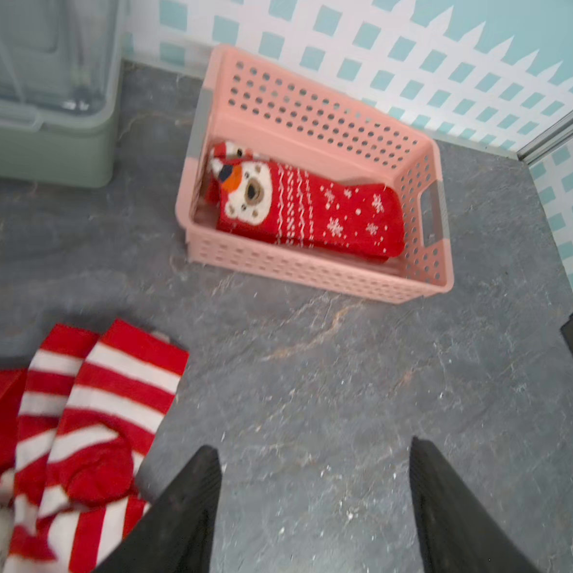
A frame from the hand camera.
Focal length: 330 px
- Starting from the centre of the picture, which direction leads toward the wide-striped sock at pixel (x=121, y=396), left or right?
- left
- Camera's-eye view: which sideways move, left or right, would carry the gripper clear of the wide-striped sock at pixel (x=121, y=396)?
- right
